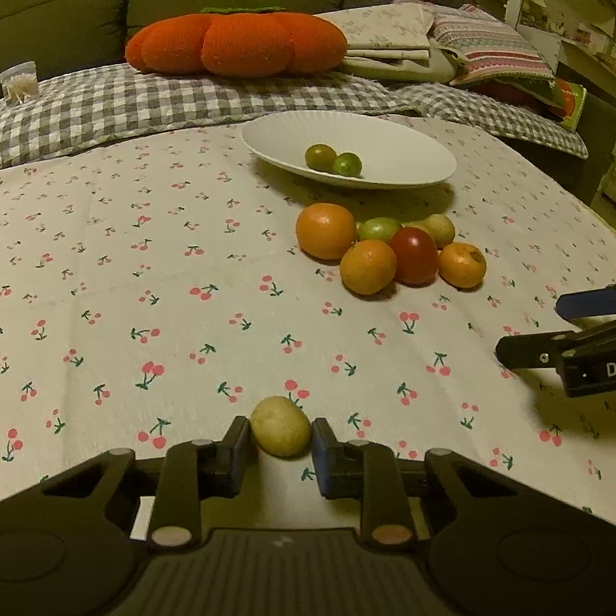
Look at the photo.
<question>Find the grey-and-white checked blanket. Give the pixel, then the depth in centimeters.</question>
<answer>(136, 111), 39.7cm</answer>
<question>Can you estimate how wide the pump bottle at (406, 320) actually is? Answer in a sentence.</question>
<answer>No pump bottle in view, so I can't say.</answer>
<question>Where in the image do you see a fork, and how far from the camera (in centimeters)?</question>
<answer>The camera can't see the fork from here.</answer>
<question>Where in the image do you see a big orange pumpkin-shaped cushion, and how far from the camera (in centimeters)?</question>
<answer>(236, 44), 38.1cm</answer>
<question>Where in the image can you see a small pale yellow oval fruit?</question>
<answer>(280, 426)</answer>
